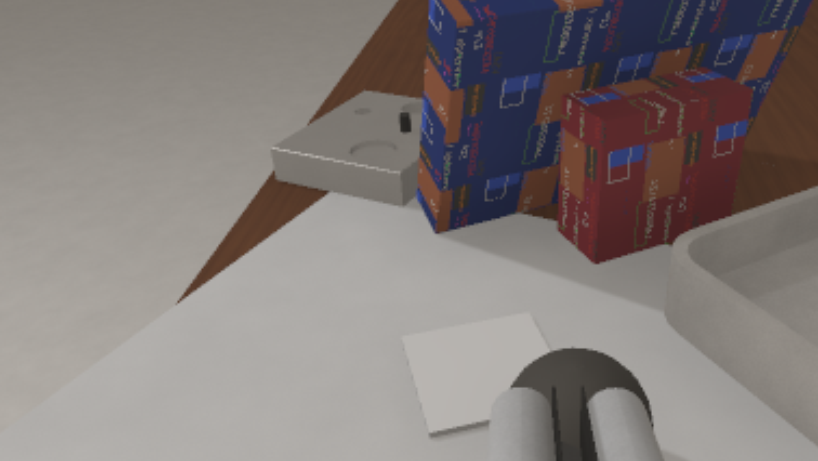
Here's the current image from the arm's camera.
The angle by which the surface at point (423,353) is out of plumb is 90°.
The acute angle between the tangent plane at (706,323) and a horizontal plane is 90°.
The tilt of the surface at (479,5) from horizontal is 19°.
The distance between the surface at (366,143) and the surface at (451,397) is 182 mm.
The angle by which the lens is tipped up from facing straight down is 59°.
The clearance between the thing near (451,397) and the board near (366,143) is 102 mm.
